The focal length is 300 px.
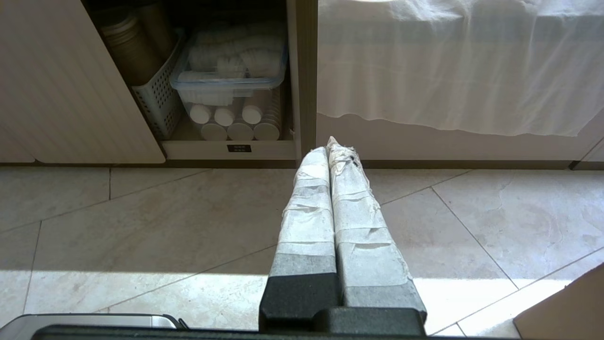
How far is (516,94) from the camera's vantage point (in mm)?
706

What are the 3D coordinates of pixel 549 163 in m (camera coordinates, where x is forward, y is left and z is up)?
(0.922, -0.759, 0.025)

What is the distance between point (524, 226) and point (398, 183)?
13.63 inches

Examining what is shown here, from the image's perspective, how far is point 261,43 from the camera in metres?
0.906

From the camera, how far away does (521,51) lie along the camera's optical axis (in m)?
0.632

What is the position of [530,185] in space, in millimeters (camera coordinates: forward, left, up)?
(898, -680, -41)

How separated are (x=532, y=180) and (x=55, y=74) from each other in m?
1.307

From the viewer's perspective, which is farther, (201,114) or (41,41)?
(201,114)

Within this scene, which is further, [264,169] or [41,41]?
[264,169]

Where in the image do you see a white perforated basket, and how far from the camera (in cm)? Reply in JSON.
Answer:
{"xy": [157, 101], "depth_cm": 86.1}

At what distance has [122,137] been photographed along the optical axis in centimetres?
84.5

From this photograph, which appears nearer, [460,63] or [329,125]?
[460,63]

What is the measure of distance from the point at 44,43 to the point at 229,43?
0.440 m

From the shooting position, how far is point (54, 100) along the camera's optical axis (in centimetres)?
75.0

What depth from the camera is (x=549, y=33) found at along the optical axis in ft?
1.998

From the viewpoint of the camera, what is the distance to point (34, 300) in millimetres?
718

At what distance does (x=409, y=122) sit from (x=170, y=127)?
0.703 m

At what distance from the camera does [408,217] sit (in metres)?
0.842
